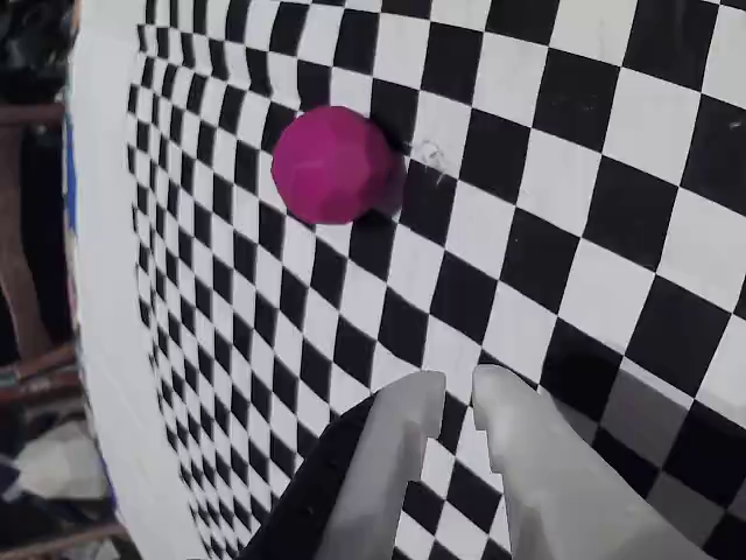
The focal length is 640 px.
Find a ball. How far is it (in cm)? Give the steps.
Pixel: (336, 163)
Edges: (278, 191), (383, 139)
Size in the image = √((383 - 278)² + (191 - 139)²) = 117 px
Actual size ≈ 3.3 cm
Depth = focal length × actual size / size in the image = 640 × 3.3 / 117 = 18.1 cm
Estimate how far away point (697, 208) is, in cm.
12.0
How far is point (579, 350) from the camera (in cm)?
14.8
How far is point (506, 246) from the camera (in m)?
0.159
